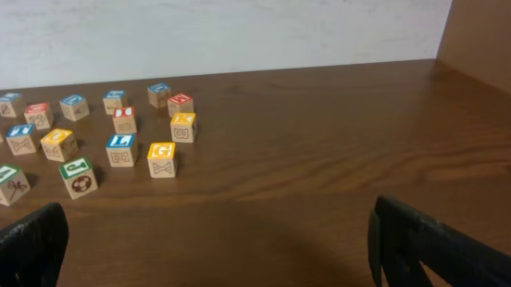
Which way, left or right, is the correct direction to pan the camera to centre the wooden cube located at (6, 184)?
Left.

If this photo were mirrored horizontally, on which side of the yellow block located at (162, 151) would the gripper appear, right or left?
Left.

Listing the yellow block located at (162, 151) and the wooden cube located at (6, 184) by position from left to right, someone accidentally reversed the order. Which ended up last, the wooden cube located at (6, 184) or the yellow block located at (162, 151)?
The wooden cube.

